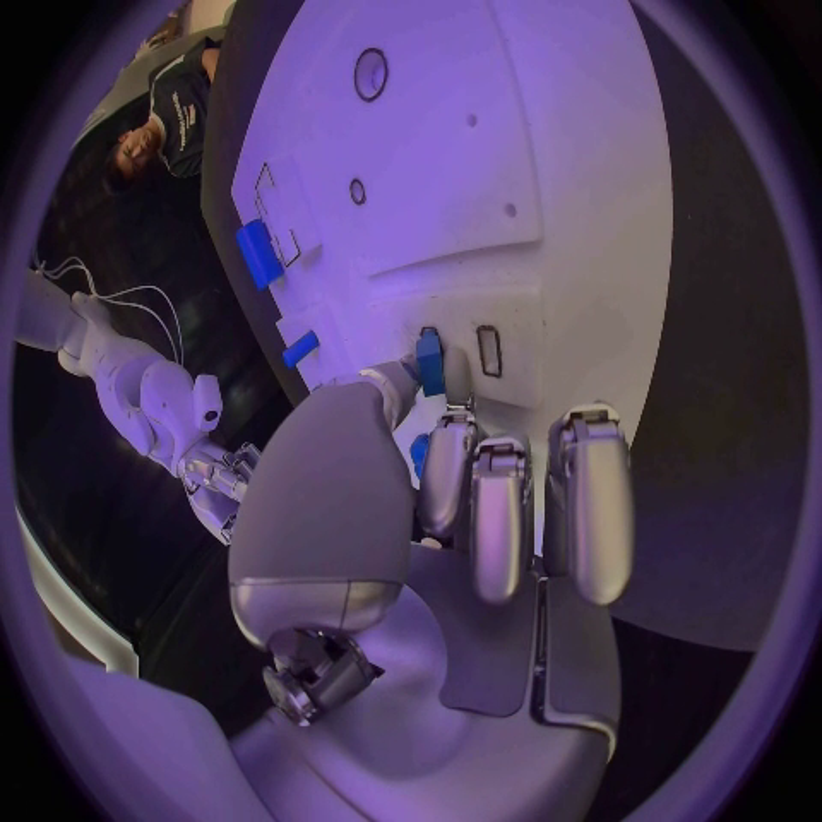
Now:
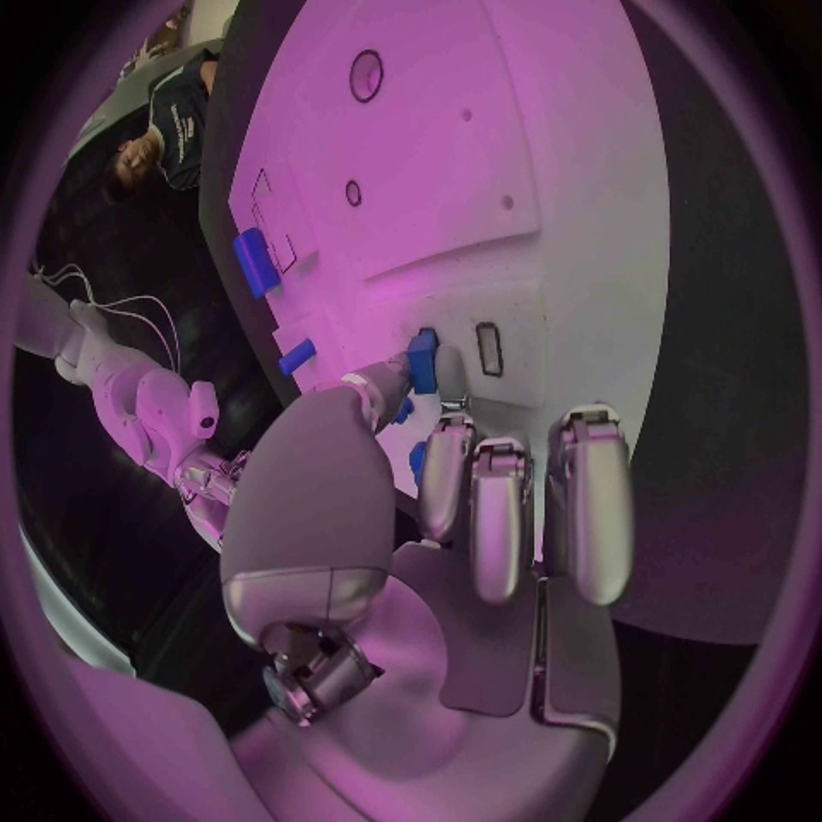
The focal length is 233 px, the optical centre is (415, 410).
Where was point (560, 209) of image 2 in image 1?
[563, 219]
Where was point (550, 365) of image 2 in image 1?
[549, 369]
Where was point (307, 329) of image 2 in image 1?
[310, 321]
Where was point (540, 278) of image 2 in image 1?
[541, 284]
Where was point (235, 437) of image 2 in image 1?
[236, 424]
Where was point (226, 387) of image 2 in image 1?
[228, 375]
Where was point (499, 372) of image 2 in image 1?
[498, 373]
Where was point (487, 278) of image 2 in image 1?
[489, 282]
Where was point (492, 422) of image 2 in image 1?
[492, 420]
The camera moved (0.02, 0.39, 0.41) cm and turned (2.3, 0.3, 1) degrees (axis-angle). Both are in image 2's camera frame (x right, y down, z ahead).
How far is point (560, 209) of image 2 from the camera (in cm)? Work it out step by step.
Match in image 1: (563, 219)
Lens distortion: too large to triangulate
Estimated depth: about 6.4 cm
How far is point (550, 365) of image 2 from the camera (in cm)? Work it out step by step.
Match in image 1: (549, 369)
Lens distortion: too large to triangulate
Estimated depth: about 10.1 cm
